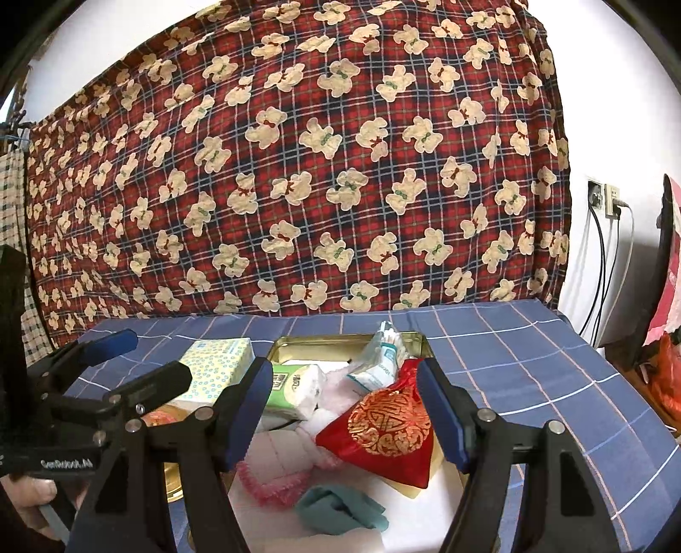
- Give the pixel coordinates of a red embroidered drawstring pouch. (Use 'N/A' if it's out of view.)
- x=385, y=430
- Give a pixel on the teal folded cloth, and its distance along the optical axis in millimeters. (Use 'N/A' if it's out of view.)
- x=341, y=508, 144 mm
